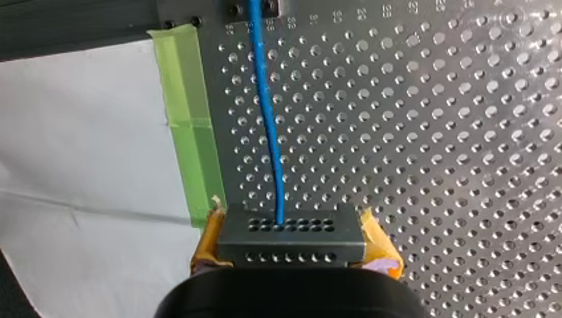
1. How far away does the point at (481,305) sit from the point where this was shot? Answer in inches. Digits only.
14.9
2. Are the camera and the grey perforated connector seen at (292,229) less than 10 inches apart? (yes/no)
yes
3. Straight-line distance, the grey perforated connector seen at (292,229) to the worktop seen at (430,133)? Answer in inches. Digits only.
10.3
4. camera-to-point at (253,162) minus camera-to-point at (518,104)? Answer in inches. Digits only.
3.7
